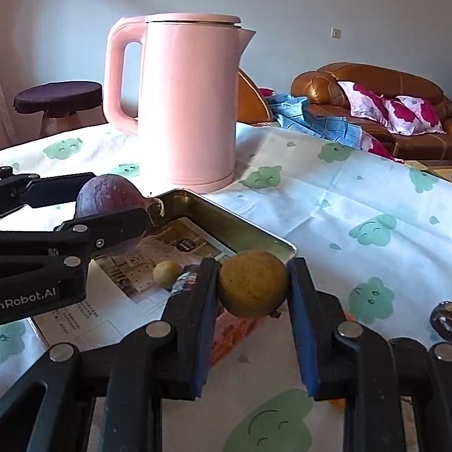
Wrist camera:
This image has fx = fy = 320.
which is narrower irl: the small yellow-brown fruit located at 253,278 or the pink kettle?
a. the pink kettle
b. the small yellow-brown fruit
b
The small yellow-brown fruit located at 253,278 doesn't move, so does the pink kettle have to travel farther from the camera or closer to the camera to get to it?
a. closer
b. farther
a
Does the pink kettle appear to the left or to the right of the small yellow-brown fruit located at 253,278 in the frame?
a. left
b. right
a
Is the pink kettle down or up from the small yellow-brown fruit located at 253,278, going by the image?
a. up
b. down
a
